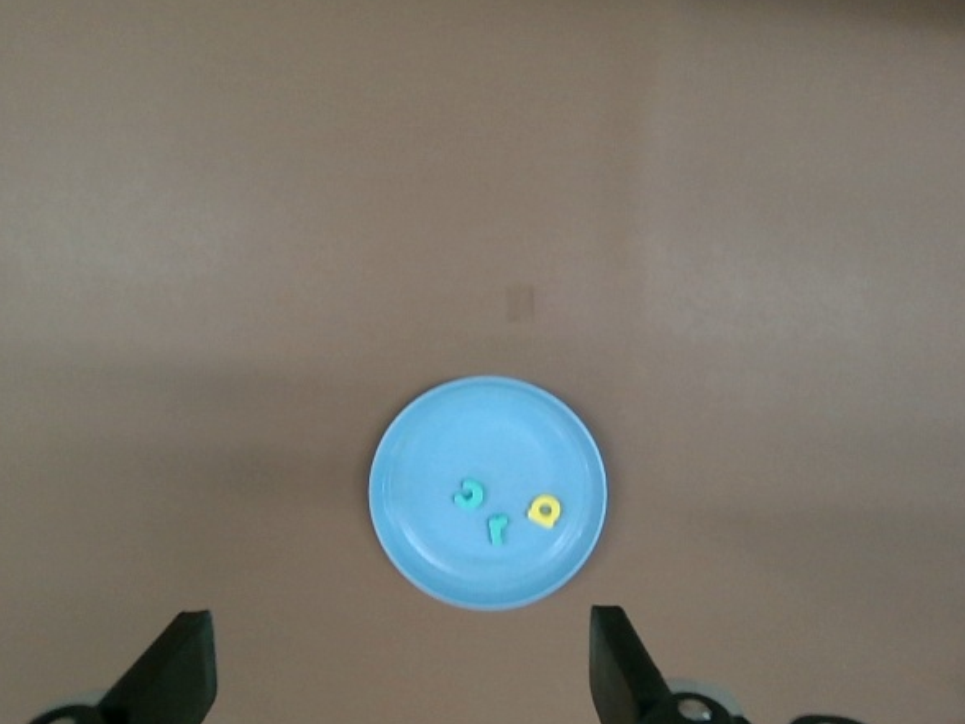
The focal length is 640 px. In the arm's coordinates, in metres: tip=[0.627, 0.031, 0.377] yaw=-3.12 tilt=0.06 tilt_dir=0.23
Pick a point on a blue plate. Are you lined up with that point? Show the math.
Blue plate: at (458, 442)
Going straight down, the gripper lands at: (463, 410)
Gap right in the picture ≈ -0.005 m
Gap up in the picture ≈ -0.028 m
Picture right, in the arm's axes = (cos(yaw), sin(yaw)) = (cos(-3.12), sin(-3.12)) = (-1.000, -0.022)
Picture up, in the arm's axes = (-sin(yaw), cos(yaw)) = (0.022, -1.000)
Move = gap right × picture right + gap up × picture up = -0.005 × (-1.000, -0.022) + (-0.028) × (0.022, -1.000) = (0.004, 0.028) m
Target = tip + move = (0.627, 0.031) + (0.004, 0.028) = (0.631, 0.059) m
Length of the move = √(0.004² + 0.028²) = 0.028 m
Lined up (within 0.02 m)? 0.028 ≥ 0.02, so no
